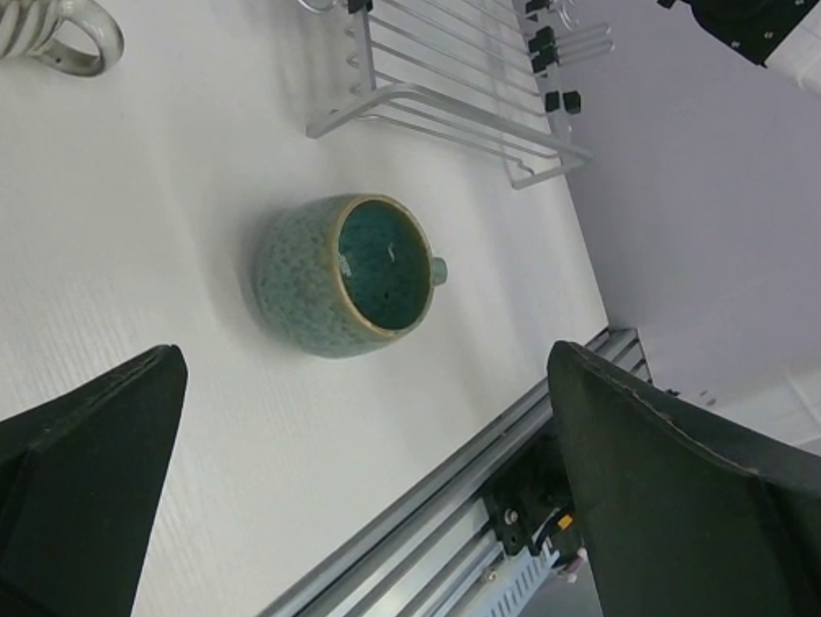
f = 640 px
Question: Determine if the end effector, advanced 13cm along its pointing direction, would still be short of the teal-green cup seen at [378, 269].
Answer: yes

